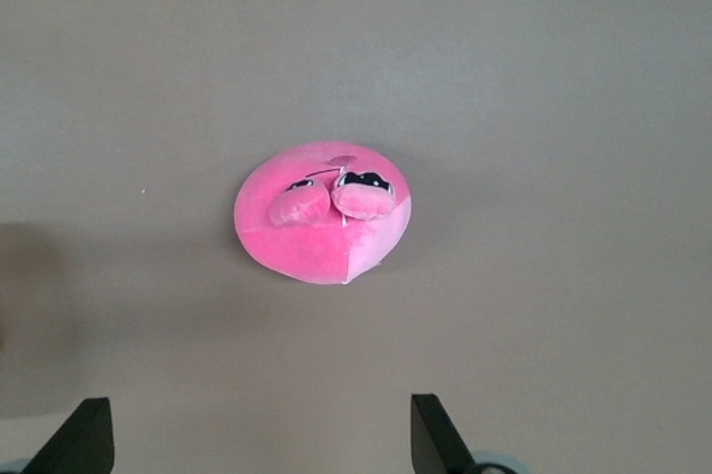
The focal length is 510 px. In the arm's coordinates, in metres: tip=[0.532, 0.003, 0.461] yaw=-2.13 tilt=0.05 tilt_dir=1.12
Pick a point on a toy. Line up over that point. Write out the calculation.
Toy: pixel (325, 227)
Going straight down, the gripper lands at: (296, 241)
Gap right in the picture ≈ 0.027 m
Gap up in the picture ≈ 0.017 m
Picture right, in the arm's axes = (cos(yaw), sin(yaw)) = (cos(-2.13), sin(-2.13)) = (-0.531, -0.848)
Picture up, in the arm's axes = (-sin(yaw), cos(yaw)) = (0.848, -0.531)
Move = gap right · picture right + gap up · picture up = 0.027 · (-0.531, -0.848) + 0.017 · (0.848, -0.531) = (0.000, -0.032) m
Goal = tip + move = (0.532, 0.003) + (0.000, -0.032) = (0.532, -0.029) m
Distance to move = √(0.000² + (-0.032)²) = 0.032 m
Lined up already (within 0.02 m)? 0.032 ≥ 0.02, so no
